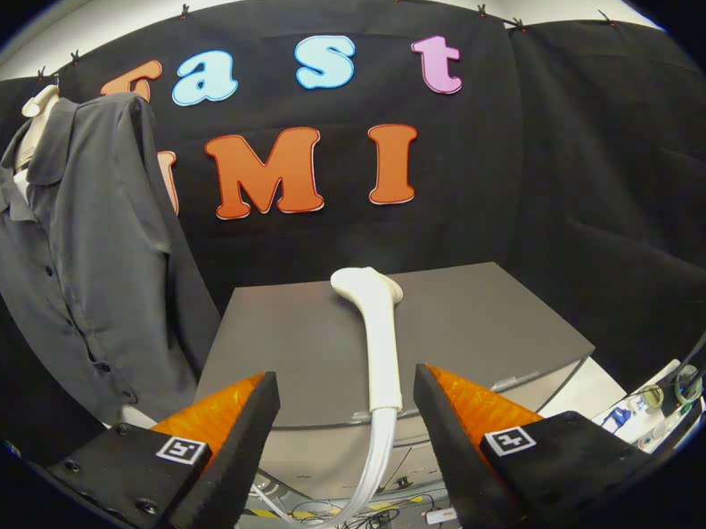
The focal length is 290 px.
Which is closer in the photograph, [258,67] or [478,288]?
[478,288]

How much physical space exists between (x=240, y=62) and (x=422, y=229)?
3.383 feet

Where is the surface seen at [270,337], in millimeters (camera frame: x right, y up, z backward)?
(-123, -126, -414)

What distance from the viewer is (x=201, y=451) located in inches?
2.46

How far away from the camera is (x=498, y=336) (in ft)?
1.242

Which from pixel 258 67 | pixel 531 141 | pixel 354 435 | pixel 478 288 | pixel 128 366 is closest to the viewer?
pixel 354 435

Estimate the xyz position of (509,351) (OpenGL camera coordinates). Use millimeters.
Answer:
(217, -138, -346)

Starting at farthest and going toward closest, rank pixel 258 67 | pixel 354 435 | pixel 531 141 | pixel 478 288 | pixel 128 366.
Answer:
pixel 531 141
pixel 258 67
pixel 478 288
pixel 128 366
pixel 354 435

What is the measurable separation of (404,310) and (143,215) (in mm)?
415

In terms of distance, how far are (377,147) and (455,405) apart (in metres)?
1.046

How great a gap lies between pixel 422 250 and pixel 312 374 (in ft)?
3.142

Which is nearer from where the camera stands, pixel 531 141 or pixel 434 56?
pixel 434 56

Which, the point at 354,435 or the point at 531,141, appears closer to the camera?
the point at 354,435

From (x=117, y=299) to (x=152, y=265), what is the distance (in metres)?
0.099

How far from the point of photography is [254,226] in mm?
1004

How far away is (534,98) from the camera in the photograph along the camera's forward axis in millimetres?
820

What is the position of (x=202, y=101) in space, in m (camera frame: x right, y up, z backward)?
(-0.518, 0.647, -0.763)

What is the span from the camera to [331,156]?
96.1 centimetres

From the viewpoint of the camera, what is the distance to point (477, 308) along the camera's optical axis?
45.2cm

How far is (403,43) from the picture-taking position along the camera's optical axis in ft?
2.561

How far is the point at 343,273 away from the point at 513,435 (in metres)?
0.424

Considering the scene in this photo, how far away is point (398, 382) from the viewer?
30.3cm

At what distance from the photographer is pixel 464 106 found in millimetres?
936
